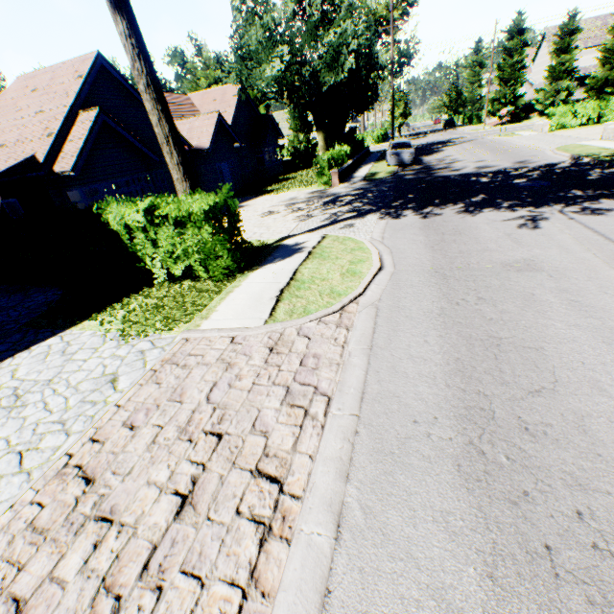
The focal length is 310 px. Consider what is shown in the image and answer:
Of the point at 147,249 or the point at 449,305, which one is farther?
the point at 147,249

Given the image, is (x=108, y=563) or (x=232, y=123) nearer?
(x=108, y=563)

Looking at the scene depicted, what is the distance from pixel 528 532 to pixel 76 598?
375cm

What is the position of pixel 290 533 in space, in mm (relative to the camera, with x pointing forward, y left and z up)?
(2744, 150, -2028)

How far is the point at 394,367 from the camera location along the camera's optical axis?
4391 mm

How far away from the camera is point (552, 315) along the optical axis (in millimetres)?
4918

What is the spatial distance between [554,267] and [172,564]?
25.7 feet

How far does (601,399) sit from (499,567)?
2.37 metres

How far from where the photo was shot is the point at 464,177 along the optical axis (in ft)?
51.8

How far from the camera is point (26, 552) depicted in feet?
9.66

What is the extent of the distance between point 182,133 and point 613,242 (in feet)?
78.2

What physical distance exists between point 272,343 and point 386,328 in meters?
1.96

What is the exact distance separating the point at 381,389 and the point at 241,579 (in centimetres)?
246

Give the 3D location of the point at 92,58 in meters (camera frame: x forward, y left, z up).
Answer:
(14.16, 9.89, 11.48)

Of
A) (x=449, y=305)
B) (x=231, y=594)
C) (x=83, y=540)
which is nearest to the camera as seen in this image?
(x=231, y=594)

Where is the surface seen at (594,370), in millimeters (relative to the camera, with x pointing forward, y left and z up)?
(3836, -3590, -797)

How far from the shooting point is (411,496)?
113 inches

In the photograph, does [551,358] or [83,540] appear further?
[551,358]

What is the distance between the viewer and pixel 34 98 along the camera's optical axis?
47.4 feet

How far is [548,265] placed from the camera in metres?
6.39

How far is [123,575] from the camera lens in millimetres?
2617

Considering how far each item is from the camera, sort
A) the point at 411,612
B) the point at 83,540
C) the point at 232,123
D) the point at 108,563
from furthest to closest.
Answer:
the point at 232,123, the point at 83,540, the point at 108,563, the point at 411,612

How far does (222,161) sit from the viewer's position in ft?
74.2
